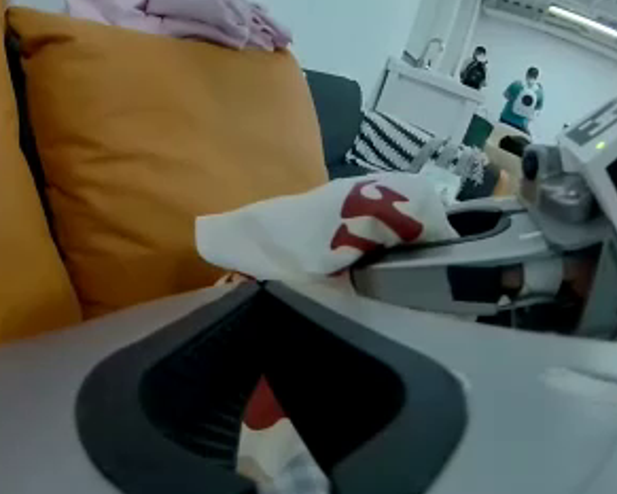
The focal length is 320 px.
How far is the spot at 293,60 away from the spot at 300,143? (Unit: centimetres)
Looks like 16.5 cm.
How far is the spot at 348,24 away from the spot at 365,136? (Unit: centimetres)
Looks like 40.4 cm.
How far is the spot at 145,119 away from the spot at 247,140? (Unit: centimetres)
Looks like 13.7 cm.
What distance is the spot at 247,140 from the camera at? (Unit: centimetres)
Roughly 36.7 cm from the viewpoint.
Which of the spot at 348,24 or the spot at 365,136 is the shorter distance from the camera?
The spot at 348,24, it seems.
Less than 170 cm from the camera: is that where the spot at 490,32 is? (yes/no)
No.
which one is more distant the spot at 145,119 or the spot at 293,60
The spot at 293,60 lies farther out.
